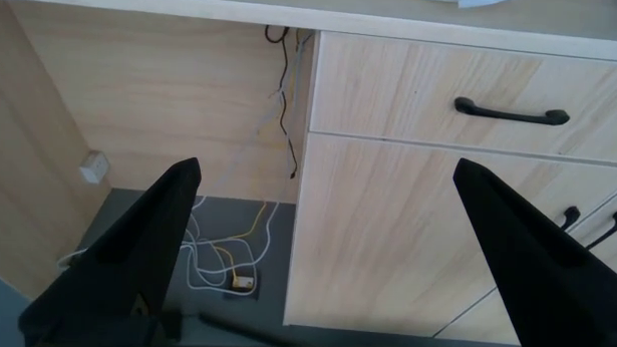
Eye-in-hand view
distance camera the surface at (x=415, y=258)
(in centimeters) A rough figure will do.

63

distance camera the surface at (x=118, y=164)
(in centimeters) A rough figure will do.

123

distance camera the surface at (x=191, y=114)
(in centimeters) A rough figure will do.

104

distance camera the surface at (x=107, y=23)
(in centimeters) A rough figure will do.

85

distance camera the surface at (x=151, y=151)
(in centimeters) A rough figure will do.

117

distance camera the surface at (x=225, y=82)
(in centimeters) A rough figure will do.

95

